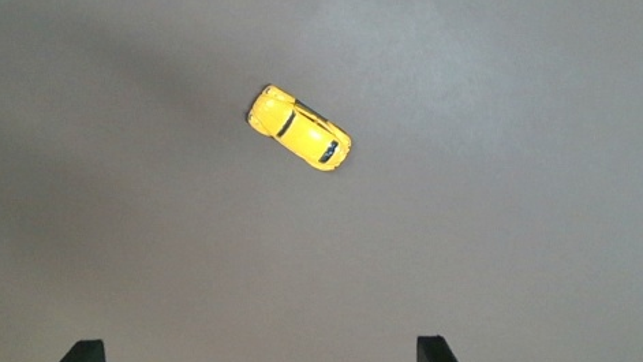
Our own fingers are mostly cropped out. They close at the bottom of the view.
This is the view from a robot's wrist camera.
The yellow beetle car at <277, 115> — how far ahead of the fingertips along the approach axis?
Around 34.0 centimetres to go.
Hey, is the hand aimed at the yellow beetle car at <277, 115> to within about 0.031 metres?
no
